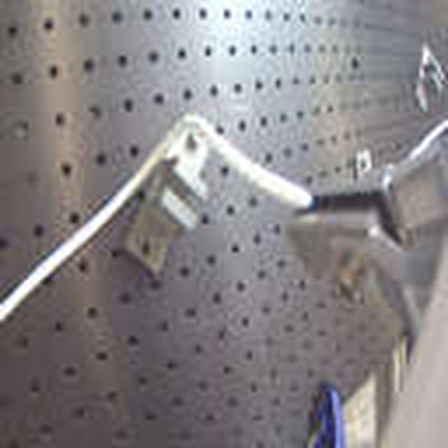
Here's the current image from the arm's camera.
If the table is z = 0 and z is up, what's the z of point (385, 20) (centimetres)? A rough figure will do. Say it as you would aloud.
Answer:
Zero centimetres.
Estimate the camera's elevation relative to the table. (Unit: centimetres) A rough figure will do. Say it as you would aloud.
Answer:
Twenty-four centimetres.
